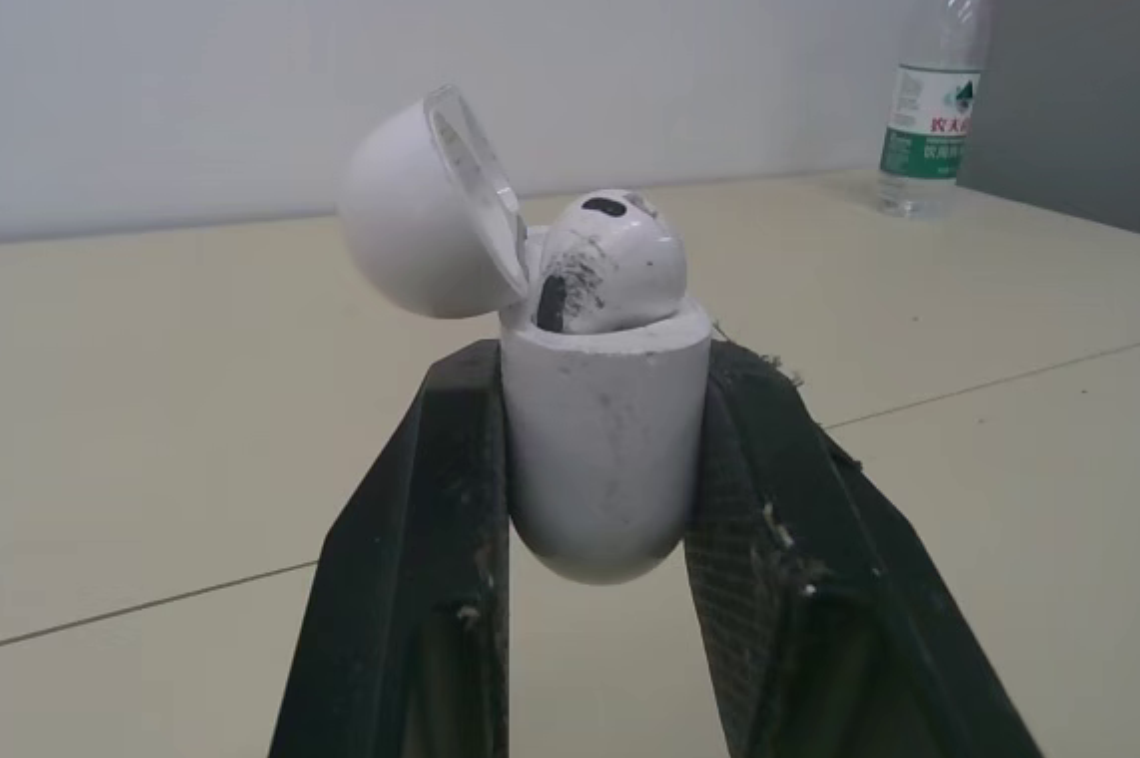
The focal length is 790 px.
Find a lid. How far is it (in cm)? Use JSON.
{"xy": [430, 212], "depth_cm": 6.6}
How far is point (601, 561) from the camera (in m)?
0.078
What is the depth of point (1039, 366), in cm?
43.2
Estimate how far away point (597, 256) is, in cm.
7.3
